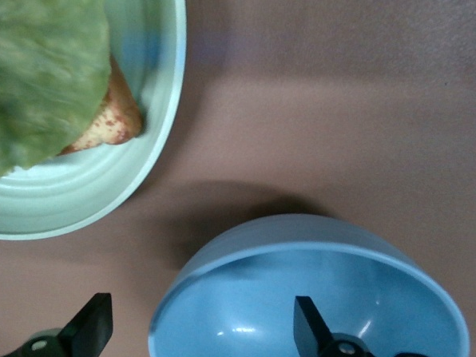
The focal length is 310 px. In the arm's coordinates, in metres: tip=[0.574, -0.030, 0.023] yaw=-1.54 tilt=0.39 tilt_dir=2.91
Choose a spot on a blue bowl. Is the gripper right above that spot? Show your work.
Blue bowl: at (221, 329)
Where the gripper would land: (205, 303)
Gap right in the image ~ 0.008 m
Gap up in the image ~ -0.022 m
Image right, in the arm's axes = (cos(yaw), sin(yaw)) = (cos(-1.54), sin(-1.54)) = (0.031, -1.000)
Image up, in the arm's axes = (-sin(yaw), cos(yaw)) = (1.000, 0.031)
Move = gap right * image right + gap up * image up = 0.008 * (0.031, -1.000) + (-0.022) * (1.000, 0.031) = (-0.022, -0.009) m
New position = tip + move = (0.574, -0.030) + (-0.022, -0.009) = (0.552, -0.039) m
Distance to move = sqrt((-0.022)**2 + (-0.009)**2) = 0.024 m
Lined up (within 0.02 m)? 0.024 >= 0.02, so no
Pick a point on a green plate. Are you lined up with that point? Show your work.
Green plate: at (53, 199)
Where the gripper would land: (205, 303)
Gap right in the image ~ -0.078 m
Gap up in the image ~ 0.056 m
Image right, in the arm's axes = (cos(yaw), sin(yaw)) = (cos(-1.54), sin(-1.54)) = (0.031, -1.000)
Image up, in the arm's axes = (-sin(yaw), cos(yaw)) = (1.000, 0.031)
Move = gap right * image right + gap up * image up = -0.078 * (0.031, -1.000) + 0.056 * (1.000, 0.031) = (0.054, 0.080) m
New position = tip + move = (0.574, -0.030) + (0.054, 0.080) = (0.628, 0.050) m
Distance to move = sqrt(0.054**2 + 0.080**2) = 0.097 m
Lined up (within 0.02 m)? 0.097 >= 0.02, so no
